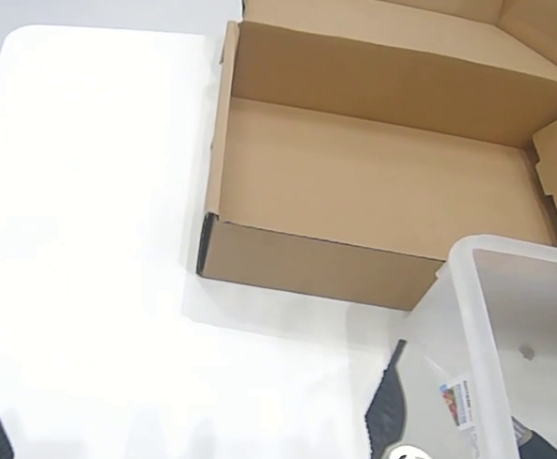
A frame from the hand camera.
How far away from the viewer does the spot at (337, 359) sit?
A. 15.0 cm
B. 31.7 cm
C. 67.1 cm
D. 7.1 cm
B.
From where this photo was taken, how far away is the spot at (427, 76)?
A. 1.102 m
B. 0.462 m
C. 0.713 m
B.
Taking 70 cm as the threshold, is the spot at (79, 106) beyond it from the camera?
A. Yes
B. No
B.
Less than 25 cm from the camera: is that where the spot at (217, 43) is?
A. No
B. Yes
A.
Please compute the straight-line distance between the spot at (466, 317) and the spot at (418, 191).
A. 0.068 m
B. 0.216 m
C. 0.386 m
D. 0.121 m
B.
